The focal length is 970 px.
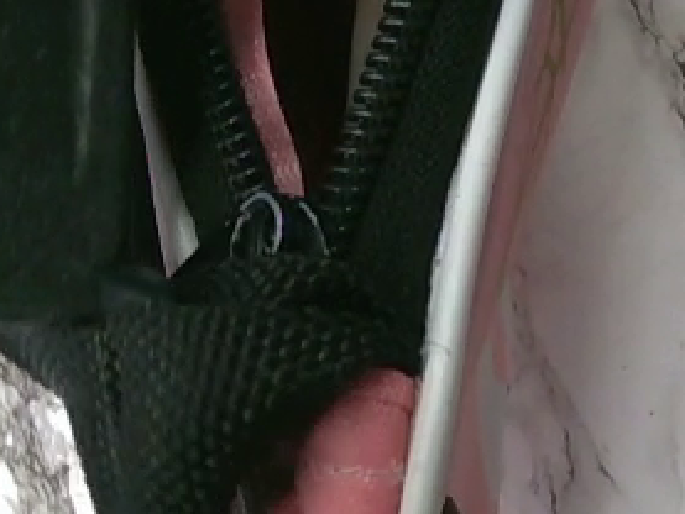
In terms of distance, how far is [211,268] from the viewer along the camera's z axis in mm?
73

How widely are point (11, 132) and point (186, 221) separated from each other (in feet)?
0.045

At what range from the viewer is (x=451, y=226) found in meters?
0.079

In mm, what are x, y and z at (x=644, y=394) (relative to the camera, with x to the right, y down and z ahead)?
(99, 44, 308)

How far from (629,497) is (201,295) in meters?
0.268

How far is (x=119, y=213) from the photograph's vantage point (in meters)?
0.077

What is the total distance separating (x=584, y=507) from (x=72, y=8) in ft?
0.918

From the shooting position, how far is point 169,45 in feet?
0.271

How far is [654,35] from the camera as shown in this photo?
316 millimetres

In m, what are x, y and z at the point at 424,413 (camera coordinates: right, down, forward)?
(0.006, 0.012, 0.073)

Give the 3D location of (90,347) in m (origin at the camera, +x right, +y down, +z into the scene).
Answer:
(-0.020, 0.007, 0.077)

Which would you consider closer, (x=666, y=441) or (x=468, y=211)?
(x=468, y=211)

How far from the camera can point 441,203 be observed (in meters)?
0.080

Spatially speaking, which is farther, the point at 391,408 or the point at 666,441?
the point at 666,441

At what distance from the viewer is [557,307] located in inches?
12.74

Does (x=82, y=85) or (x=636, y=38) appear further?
(x=636, y=38)

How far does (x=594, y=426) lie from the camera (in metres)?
0.314

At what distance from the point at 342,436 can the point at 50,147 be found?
1.18 inches

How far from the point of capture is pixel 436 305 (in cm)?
7.7
